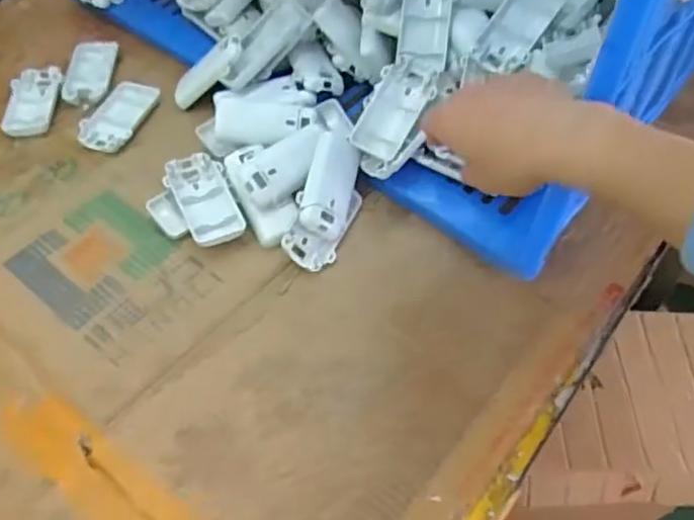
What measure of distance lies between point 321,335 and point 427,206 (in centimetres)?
15.1

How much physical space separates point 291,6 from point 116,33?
0.723ft

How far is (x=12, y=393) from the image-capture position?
493mm

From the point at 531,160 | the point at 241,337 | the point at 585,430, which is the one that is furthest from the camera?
the point at 585,430

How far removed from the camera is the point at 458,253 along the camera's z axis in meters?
0.575

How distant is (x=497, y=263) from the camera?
55.9cm

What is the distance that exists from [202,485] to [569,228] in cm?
35.8

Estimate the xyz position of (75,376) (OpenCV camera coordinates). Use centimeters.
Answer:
(-20.3, 8.7, 49.9)

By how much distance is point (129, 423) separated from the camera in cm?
48.1

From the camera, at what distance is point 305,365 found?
1.684ft

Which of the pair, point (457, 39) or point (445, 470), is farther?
point (457, 39)

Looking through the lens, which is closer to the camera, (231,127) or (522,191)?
(522,191)

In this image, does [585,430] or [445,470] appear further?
[585,430]

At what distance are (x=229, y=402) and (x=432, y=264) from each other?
7.99 inches

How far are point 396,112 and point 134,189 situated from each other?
0.810ft

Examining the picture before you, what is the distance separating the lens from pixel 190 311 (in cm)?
54.1

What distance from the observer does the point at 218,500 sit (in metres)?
0.452

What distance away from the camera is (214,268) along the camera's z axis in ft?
1.845

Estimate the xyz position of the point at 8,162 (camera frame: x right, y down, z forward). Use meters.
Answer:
(-0.318, -0.092, 0.630)

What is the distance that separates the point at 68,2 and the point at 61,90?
0.547ft

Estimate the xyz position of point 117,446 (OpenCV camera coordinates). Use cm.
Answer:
(-16.1, 13.1, 47.1)

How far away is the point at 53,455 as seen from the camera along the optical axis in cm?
46.5

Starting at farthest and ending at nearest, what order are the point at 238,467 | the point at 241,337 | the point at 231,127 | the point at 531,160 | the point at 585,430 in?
the point at 585,430
the point at 231,127
the point at 241,337
the point at 238,467
the point at 531,160
